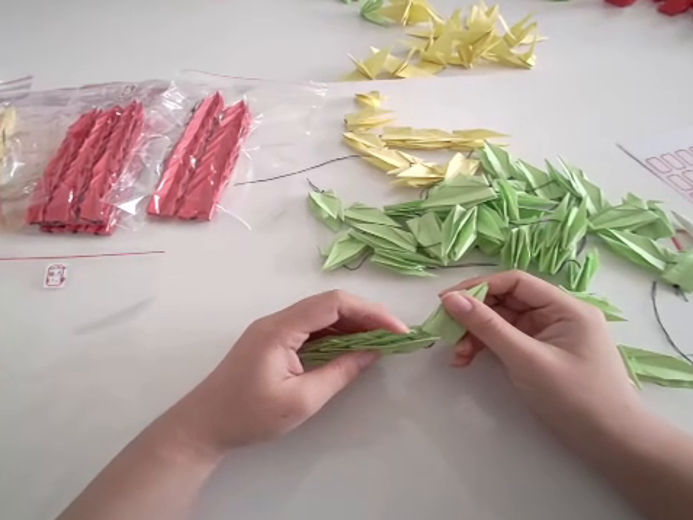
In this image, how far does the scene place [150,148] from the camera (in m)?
0.384

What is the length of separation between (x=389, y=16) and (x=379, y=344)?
20.79 inches

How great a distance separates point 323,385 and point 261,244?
0.155 meters

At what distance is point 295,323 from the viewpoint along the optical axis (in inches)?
9.70

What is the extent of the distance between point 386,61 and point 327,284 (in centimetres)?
32.3

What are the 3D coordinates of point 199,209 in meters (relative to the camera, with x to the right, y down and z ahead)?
(-0.120, -0.054, 0.357)

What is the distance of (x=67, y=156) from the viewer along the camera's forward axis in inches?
14.48

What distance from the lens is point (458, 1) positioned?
0.552m

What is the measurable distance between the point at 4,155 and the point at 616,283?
20.12 inches

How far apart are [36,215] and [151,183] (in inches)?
3.76

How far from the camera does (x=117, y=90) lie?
42.8 cm

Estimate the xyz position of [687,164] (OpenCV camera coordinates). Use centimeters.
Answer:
(28.1, -10.7, 40.1)

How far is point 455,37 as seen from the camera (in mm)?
460

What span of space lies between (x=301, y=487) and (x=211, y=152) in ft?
1.060

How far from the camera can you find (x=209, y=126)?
39.7 cm

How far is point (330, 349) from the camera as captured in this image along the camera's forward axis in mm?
280

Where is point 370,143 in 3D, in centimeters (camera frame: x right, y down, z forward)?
(1.9, -13.7, 39.3)

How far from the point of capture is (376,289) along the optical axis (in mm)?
337
